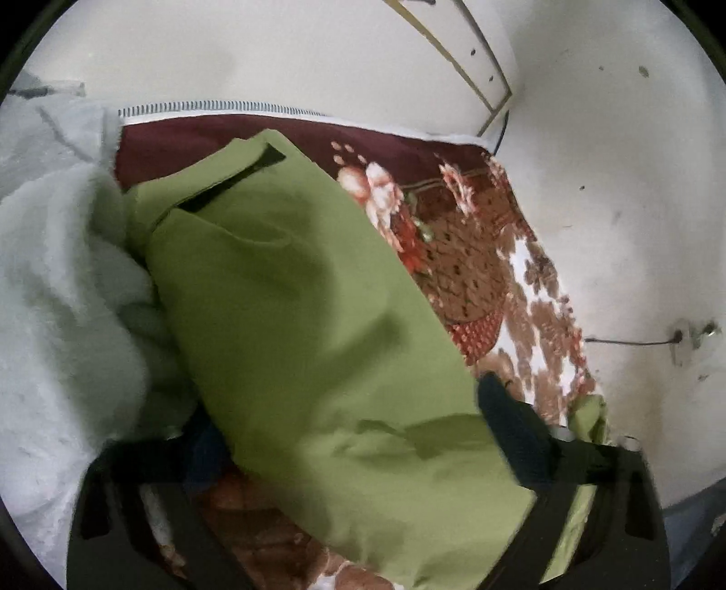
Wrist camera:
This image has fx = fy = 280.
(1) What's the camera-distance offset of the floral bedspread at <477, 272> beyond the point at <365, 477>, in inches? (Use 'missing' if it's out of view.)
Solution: 10.6
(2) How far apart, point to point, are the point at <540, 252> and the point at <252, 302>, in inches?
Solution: 30.6
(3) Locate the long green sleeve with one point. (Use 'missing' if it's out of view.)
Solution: <295, 295>
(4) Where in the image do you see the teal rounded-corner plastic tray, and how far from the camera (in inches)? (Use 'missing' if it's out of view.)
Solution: missing
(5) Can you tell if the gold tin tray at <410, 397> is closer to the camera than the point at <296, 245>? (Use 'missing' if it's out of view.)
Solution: missing
